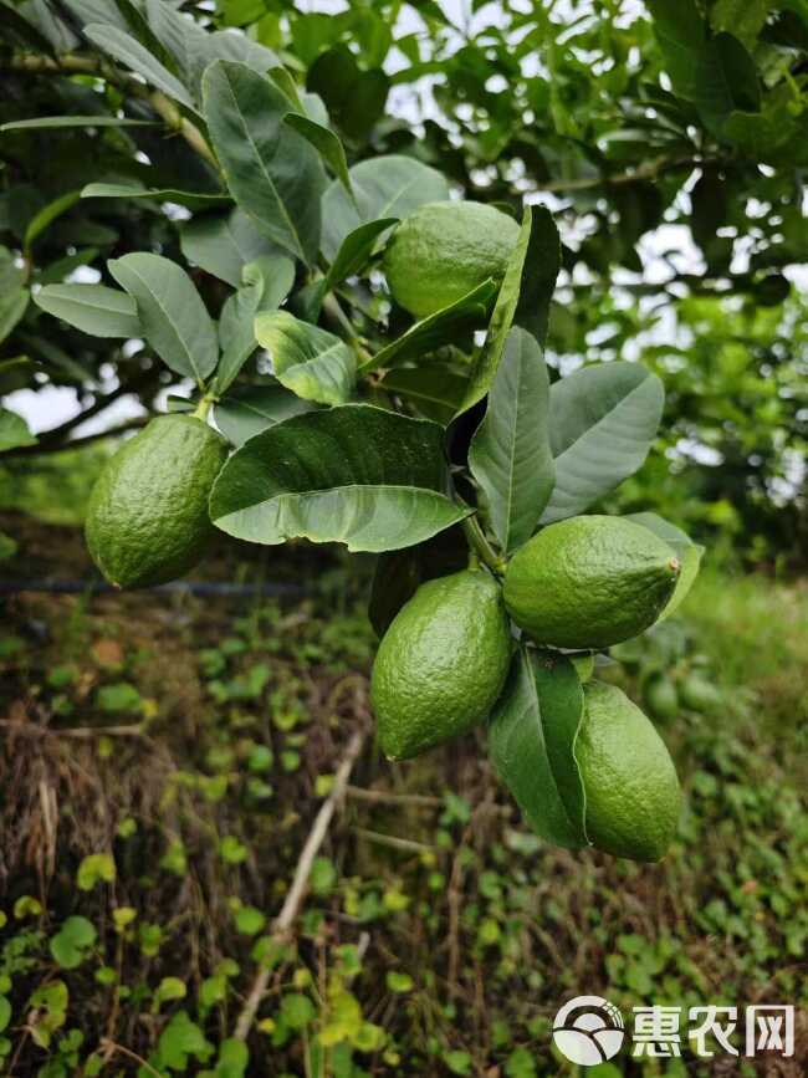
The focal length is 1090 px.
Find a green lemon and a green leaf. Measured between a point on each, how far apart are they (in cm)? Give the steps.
Green lemon: pixel (440, 664), depth ≈ 40.6 cm
Green leaf: pixel (337, 481), depth ≈ 42.4 cm
Offset across the image ≈ 7.9 cm
Depth offset = 42.4 - 40.6 = 1.8 cm
Total distance = √(offset across the image² + depth offset²) = √(7.9² + 1.8²) = 8.1 cm
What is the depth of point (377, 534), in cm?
41.6
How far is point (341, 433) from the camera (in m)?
0.419
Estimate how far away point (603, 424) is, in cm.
48.5
